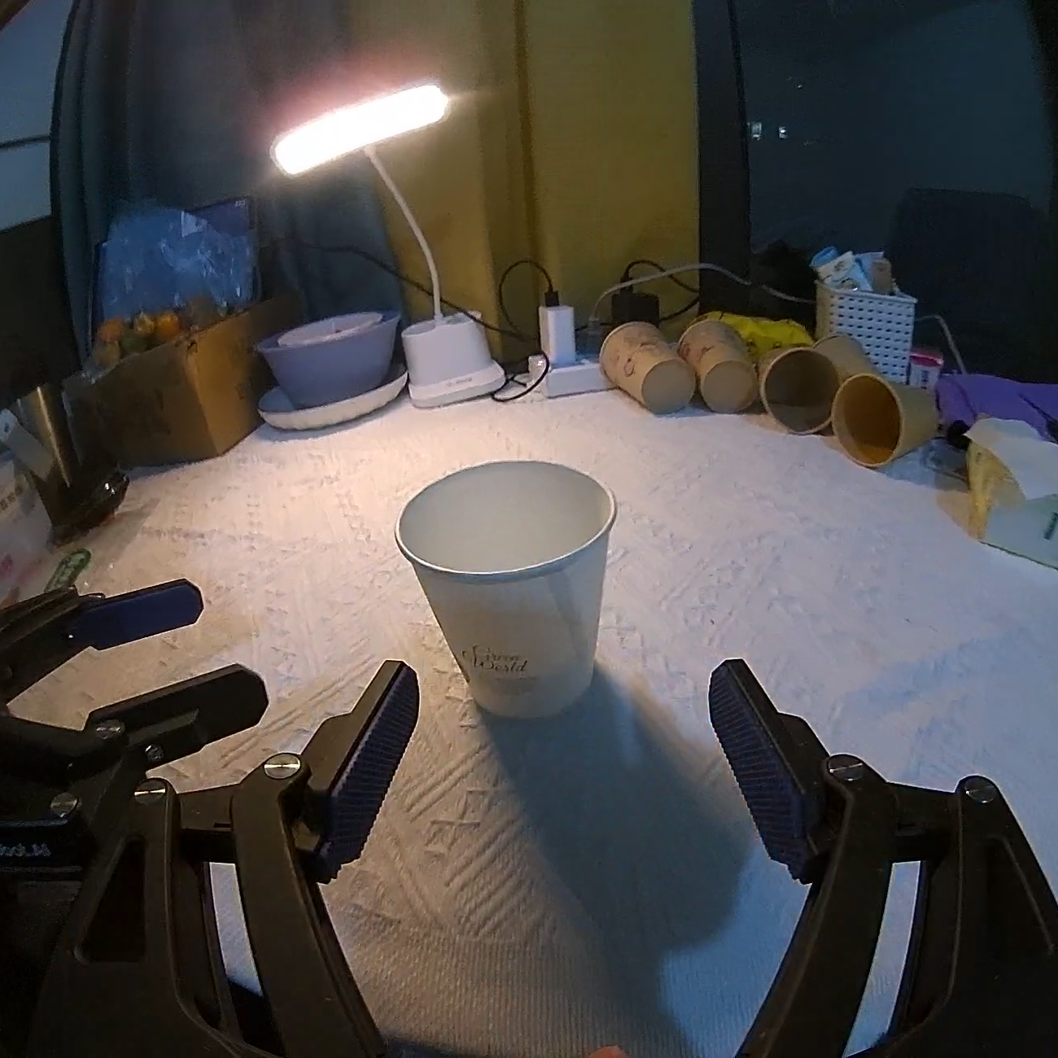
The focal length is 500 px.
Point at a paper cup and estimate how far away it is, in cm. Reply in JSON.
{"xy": [504, 545], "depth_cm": 19.3}
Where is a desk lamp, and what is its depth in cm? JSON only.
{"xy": [450, 365], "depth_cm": 50.5}
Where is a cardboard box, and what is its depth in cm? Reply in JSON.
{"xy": [179, 402], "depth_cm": 37.5}
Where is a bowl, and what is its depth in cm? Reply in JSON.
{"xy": [347, 365], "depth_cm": 44.4}
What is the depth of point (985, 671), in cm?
16.4
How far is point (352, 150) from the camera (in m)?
0.298
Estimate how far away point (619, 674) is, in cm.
20.0
